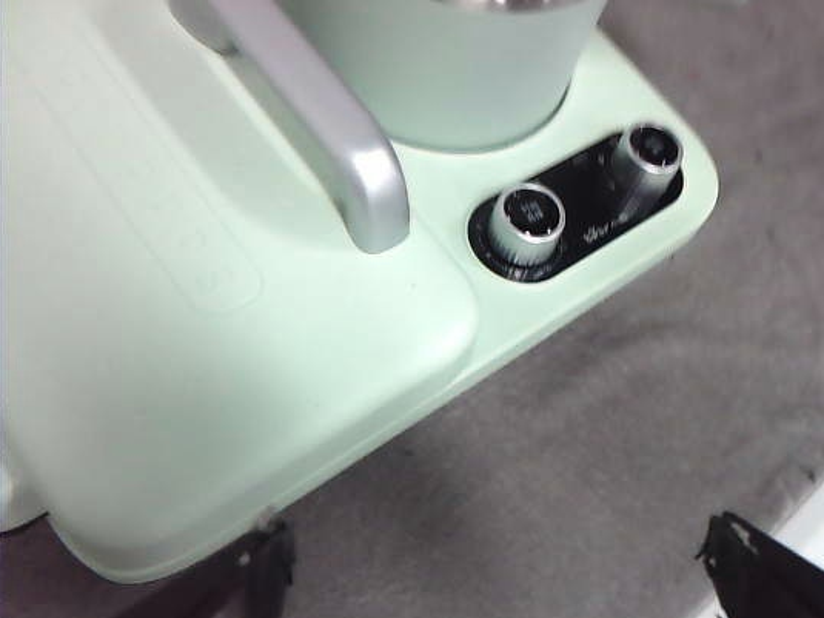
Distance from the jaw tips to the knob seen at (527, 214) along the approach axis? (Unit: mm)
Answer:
approximately 215 mm
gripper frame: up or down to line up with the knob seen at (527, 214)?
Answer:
up
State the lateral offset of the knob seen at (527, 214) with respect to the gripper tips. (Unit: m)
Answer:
right by 0.010 m
